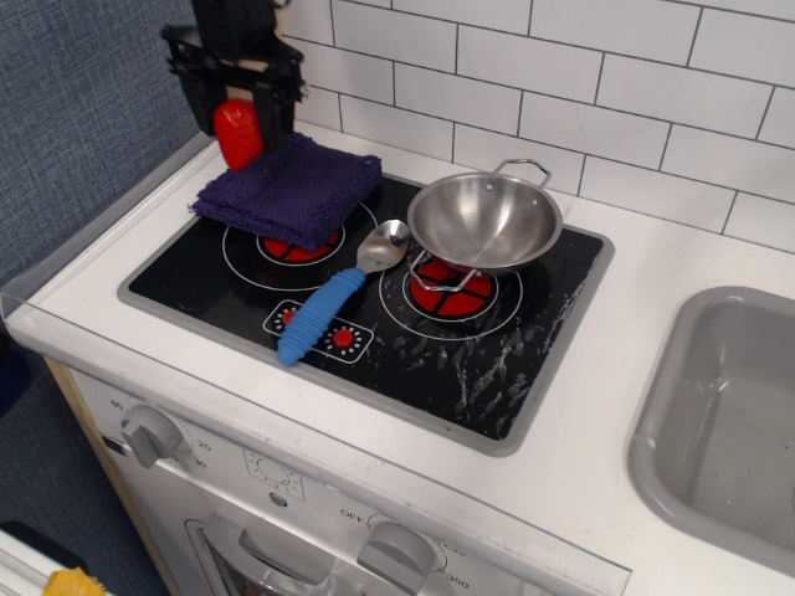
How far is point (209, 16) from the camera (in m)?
0.446
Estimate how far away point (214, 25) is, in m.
0.448
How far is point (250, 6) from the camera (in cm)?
45.3
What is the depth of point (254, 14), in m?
0.458
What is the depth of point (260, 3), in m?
0.461
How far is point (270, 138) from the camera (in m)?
0.486
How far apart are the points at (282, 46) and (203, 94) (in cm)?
6.9
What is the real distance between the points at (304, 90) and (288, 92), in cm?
1.0
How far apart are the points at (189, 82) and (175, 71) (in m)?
0.021
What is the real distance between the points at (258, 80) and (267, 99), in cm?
1.6
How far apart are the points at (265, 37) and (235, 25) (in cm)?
2.9
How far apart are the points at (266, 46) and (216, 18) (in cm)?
3.4
